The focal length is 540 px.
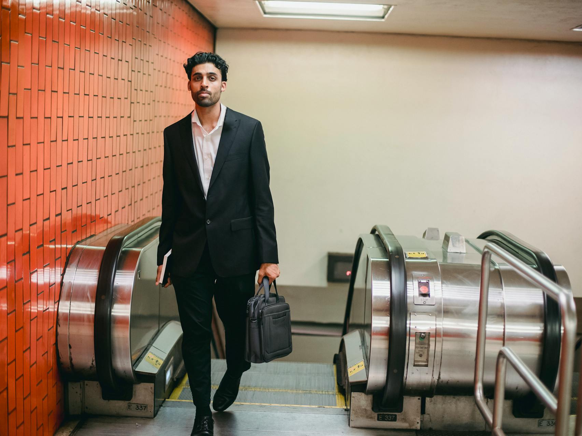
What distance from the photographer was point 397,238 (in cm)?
361

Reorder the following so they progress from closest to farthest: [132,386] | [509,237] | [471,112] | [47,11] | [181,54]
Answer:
[47,11] < [132,386] < [509,237] < [181,54] < [471,112]

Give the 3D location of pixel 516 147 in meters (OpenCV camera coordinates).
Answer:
(2.69, -0.84, 6.34)

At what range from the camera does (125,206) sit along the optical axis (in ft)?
12.0

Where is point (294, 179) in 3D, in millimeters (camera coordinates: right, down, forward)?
(38, -469, 6489)

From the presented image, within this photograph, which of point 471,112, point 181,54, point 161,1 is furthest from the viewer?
point 471,112

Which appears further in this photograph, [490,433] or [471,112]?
[471,112]

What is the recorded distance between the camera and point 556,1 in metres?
4.16

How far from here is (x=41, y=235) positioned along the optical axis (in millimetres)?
2476

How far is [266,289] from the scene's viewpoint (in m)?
2.57

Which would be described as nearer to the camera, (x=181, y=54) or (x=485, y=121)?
(x=181, y=54)

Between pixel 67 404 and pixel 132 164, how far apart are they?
165 centimetres

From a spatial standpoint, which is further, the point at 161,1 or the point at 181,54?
the point at 181,54

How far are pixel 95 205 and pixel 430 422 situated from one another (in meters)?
2.26

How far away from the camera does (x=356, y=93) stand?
248 inches

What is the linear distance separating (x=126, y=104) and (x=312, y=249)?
3.51 metres

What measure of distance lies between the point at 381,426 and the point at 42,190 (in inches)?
83.2

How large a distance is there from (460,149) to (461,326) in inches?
155

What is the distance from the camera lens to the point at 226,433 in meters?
2.75

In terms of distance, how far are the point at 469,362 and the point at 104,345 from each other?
6.26 ft

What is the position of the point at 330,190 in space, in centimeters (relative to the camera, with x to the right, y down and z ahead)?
(48, -34, 647)

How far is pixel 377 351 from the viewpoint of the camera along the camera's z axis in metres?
2.83

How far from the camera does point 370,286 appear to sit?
3.05 m
